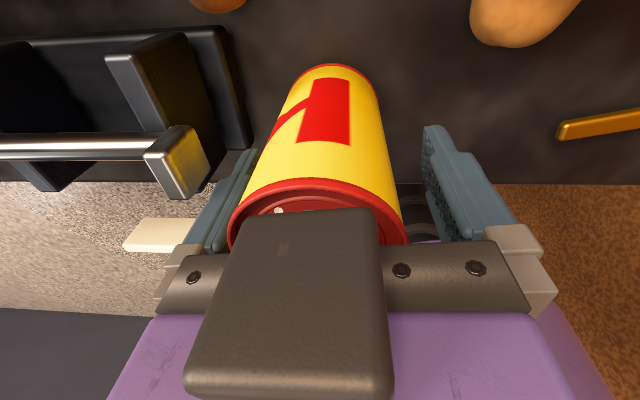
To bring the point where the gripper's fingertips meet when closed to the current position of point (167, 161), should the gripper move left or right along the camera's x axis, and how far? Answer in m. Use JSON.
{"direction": "left", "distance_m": 0.072}

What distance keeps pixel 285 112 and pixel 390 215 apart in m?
0.081

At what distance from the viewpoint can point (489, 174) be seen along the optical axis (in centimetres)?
21.3

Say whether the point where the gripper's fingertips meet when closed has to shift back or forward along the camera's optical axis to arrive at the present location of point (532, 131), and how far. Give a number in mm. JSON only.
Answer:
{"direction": "forward", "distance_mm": 29}

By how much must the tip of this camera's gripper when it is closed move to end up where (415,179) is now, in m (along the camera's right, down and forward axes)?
(0.071, 0.008, 0.066)

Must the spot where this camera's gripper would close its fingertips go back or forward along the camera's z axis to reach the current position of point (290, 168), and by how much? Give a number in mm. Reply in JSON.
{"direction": "back", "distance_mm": 73}

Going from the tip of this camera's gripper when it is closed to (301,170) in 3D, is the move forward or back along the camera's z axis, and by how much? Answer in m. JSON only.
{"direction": "back", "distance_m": 0.075}

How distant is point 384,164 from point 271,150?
1.79 inches

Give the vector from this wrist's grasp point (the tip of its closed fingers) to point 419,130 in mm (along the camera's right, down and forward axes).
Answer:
(63, -26, 36)

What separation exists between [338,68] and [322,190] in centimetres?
11.6

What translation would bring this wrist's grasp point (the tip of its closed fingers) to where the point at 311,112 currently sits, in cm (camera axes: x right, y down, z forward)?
(-1.6, -1.3, -4.3)

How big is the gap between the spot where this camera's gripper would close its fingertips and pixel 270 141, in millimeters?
55

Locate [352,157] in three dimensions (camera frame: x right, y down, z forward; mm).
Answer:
(11, -15, 89)

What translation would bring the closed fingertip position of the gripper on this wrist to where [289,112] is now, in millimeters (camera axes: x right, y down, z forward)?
(-27, -17, -32)

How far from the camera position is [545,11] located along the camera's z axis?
0.370ft

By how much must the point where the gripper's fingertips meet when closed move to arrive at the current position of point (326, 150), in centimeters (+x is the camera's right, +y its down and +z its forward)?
(-1.0, 0.9, -6.7)

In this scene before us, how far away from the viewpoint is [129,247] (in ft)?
0.816

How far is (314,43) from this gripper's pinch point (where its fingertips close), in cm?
7.3

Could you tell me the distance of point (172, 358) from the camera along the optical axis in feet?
0.197

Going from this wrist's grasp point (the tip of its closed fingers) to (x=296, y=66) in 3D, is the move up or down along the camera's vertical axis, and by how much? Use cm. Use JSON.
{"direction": "up", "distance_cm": 6.2}
